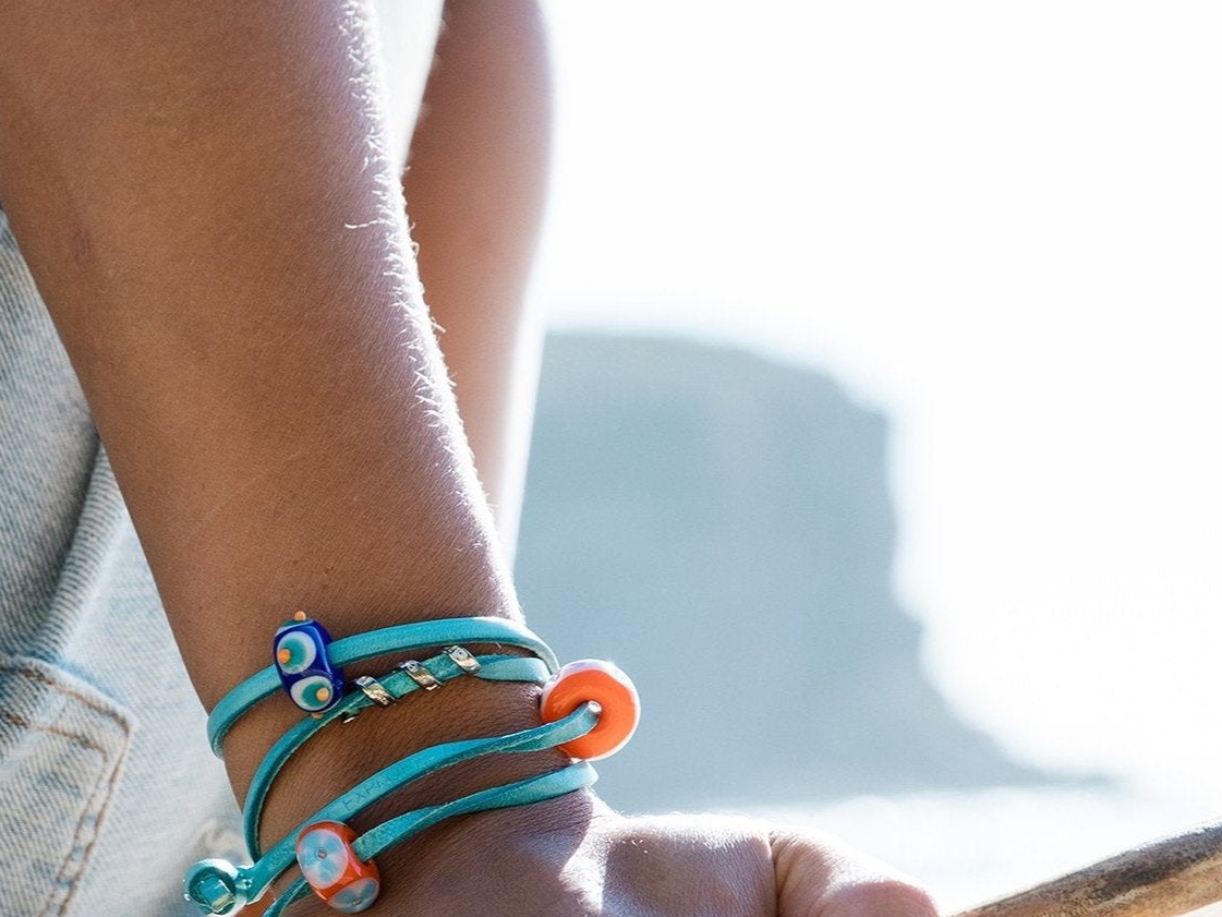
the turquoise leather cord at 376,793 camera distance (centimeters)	56.7
